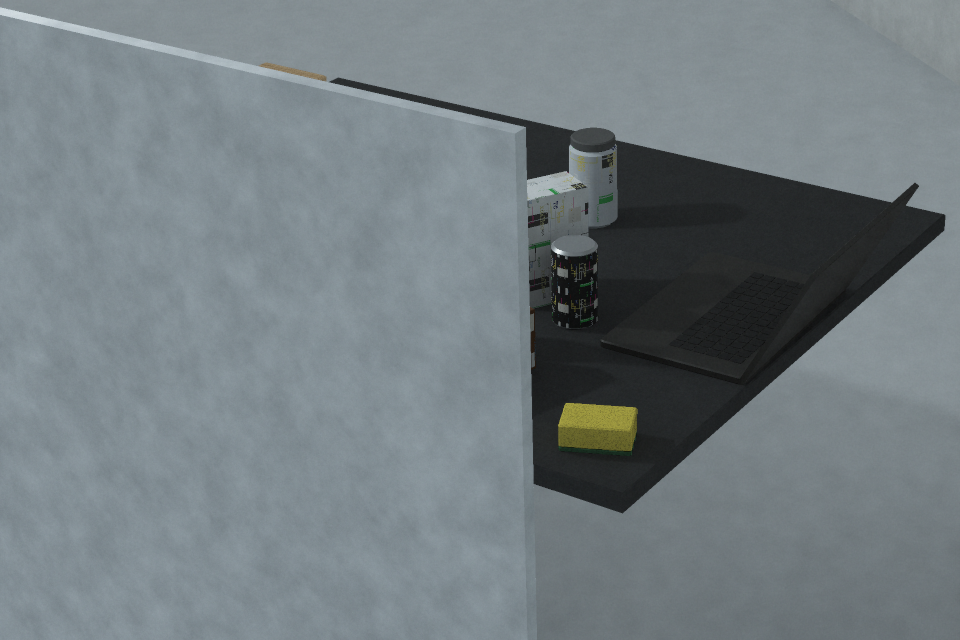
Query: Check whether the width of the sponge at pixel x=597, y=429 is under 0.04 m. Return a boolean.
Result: false
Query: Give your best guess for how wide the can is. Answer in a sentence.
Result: It's about 0.06 m across.
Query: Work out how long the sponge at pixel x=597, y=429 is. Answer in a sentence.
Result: It's about 0.10 m long.
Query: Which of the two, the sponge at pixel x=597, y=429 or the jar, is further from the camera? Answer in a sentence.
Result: I think the jar.
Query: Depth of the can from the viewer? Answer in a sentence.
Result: I'd estimate 2.96 m.
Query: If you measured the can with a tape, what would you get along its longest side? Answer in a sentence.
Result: It's 0.13 m long.
